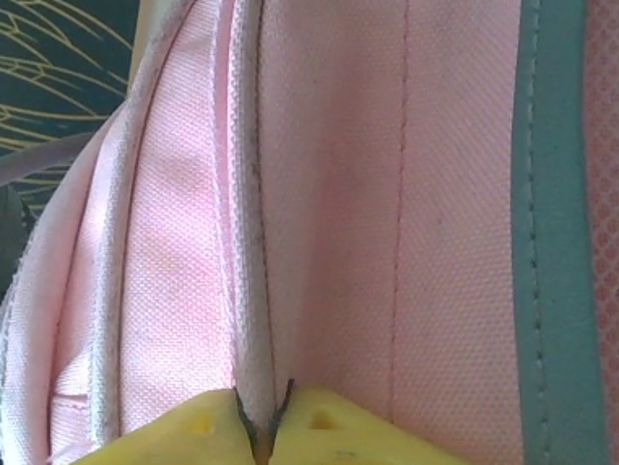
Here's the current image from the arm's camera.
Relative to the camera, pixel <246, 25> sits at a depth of 99 mm.
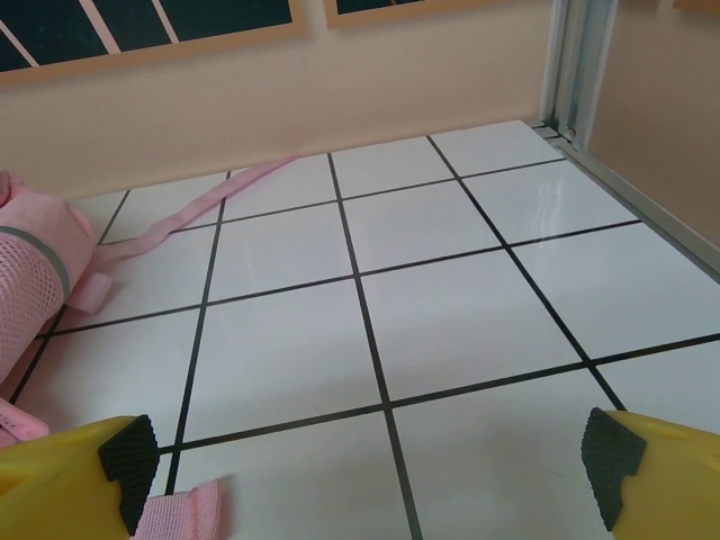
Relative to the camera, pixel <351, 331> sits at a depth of 251 mm.
